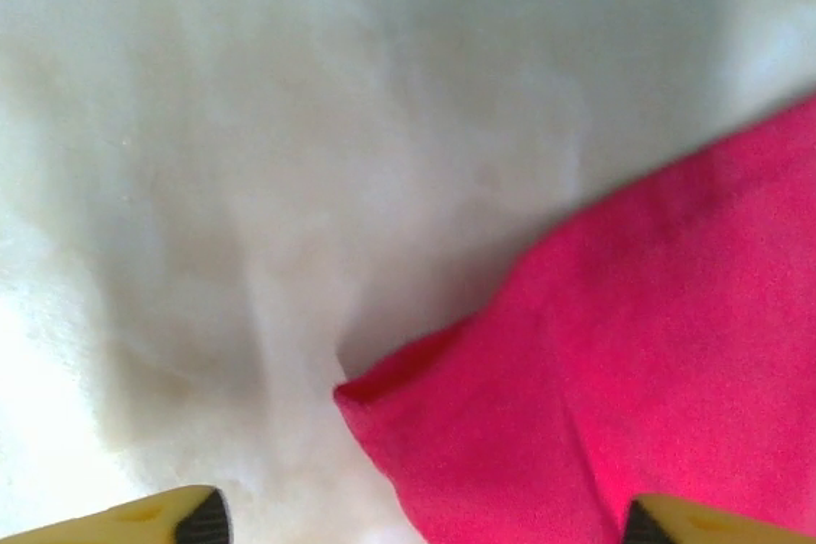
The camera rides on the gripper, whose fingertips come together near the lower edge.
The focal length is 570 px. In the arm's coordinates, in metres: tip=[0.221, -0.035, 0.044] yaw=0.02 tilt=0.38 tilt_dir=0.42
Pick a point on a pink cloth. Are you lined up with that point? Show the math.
Pink cloth: at (688, 345)
Going straight down, the gripper lands at: (372, 425)
Offset right in the image ≈ 0.082 m
Offset up in the image ≈ 0.008 m
Image right, in the arm's axes = (cos(yaw), sin(yaw)) = (cos(0.02), sin(0.02)) = (1.000, 0.020)
Image up, in the arm's axes = (-sin(yaw), cos(yaw)) = (-0.020, 1.000)
Move = offset right * image right + offset up * image up = 0.082 * (1.000, 0.020) + 0.008 * (-0.020, 1.000) = (0.082, 0.010) m
Goal = tip + move = (0.221, -0.035) + (0.082, 0.010) = (0.303, -0.025) m
Length of the move = sqrt(0.082^2 + 0.010^2) = 0.083 m
Lined up (within 0.02 m)? 0.083 >= 0.02, so no
